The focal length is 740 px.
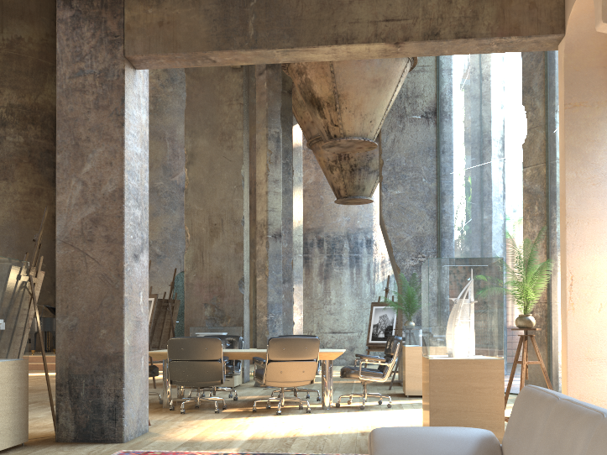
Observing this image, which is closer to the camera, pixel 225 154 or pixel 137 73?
pixel 137 73

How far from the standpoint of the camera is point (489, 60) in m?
28.6

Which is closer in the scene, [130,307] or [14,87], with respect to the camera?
[130,307]

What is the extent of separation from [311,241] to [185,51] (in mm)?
13440

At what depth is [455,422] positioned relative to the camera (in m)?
5.86

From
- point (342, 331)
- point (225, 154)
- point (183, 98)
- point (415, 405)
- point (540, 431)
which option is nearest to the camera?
point (540, 431)

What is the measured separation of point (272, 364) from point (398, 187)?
17.7ft

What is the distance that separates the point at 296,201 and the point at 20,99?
32.0 feet

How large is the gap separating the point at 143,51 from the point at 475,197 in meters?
40.7

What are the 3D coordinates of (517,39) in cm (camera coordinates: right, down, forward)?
(173, -151, 628)

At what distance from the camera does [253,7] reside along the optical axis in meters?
6.47

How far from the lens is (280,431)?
6835 millimetres

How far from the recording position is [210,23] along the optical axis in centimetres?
649

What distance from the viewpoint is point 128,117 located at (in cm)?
657

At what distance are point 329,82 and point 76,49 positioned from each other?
4705 mm

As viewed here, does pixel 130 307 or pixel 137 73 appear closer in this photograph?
pixel 130 307

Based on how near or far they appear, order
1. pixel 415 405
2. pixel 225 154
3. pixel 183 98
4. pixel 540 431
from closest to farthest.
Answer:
pixel 540 431 < pixel 415 405 < pixel 225 154 < pixel 183 98

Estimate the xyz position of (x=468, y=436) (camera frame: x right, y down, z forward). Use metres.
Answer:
(0.73, 0.92, 3.22)

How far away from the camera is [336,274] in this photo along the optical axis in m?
19.5

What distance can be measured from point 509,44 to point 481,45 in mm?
225

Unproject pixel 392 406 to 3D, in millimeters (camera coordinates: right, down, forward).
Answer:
(1110, 2225, 9031)

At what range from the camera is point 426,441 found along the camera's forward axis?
3.17 meters

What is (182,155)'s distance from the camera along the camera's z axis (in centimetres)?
2093
